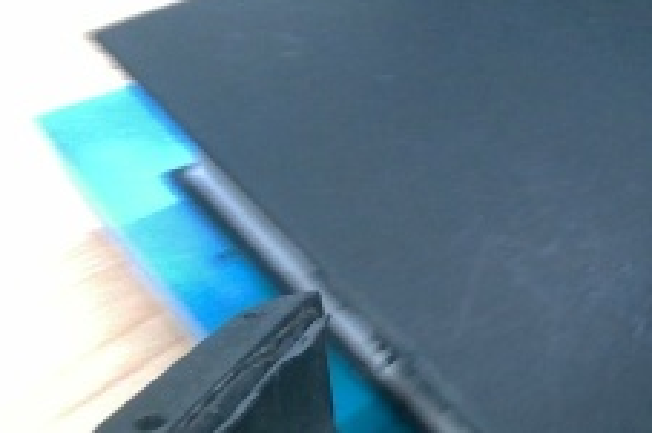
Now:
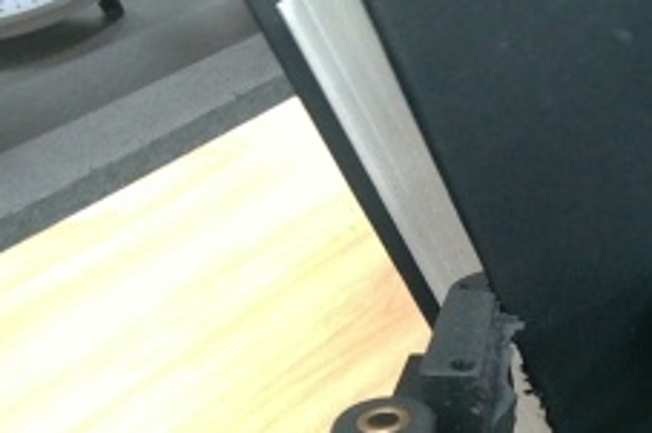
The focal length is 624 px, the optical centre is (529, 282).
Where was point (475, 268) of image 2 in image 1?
moved
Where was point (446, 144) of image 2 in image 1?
moved
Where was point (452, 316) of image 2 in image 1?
on the gripper
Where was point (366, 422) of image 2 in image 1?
on the gripper
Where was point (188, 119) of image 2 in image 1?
out of view
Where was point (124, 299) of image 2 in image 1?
out of view
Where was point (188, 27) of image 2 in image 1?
out of view
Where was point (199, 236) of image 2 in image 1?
out of view
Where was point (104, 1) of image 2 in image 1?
out of view
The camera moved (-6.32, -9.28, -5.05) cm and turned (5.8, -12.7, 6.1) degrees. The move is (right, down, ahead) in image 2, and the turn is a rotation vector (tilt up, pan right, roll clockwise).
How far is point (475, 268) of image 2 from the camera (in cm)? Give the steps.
In image 1: it moved, so can't triangulate
Depth ≈ 9.8 cm
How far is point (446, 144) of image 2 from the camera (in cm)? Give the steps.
In image 1: it moved, so can't triangulate
Depth ≈ 8.7 cm
